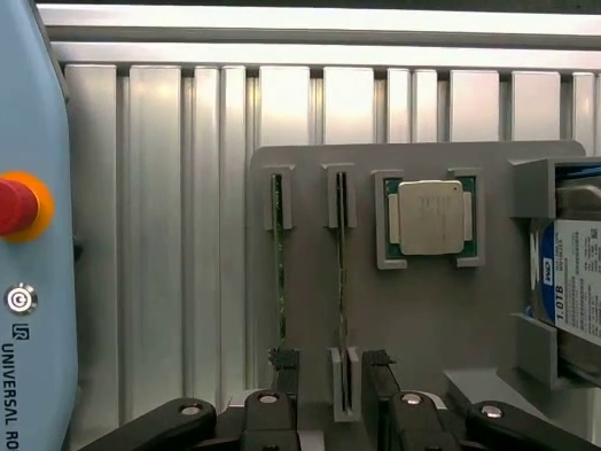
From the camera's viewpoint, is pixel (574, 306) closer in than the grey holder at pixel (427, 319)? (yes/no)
Yes
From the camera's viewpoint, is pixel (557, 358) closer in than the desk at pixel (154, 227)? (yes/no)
Yes
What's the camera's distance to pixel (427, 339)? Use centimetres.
Pixel (427, 339) lies at roughly 27.7 cm from the camera.
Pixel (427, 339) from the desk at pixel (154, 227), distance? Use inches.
Measured in 3D, the distance from pixel (427, 339) to the desk at pixel (154, 227) is 7.2 in.
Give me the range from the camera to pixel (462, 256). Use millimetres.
The depth of pixel (462, 256) is 266 mm.
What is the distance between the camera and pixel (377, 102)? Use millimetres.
Looking through the camera, pixel (377, 102) is about 285 mm away.
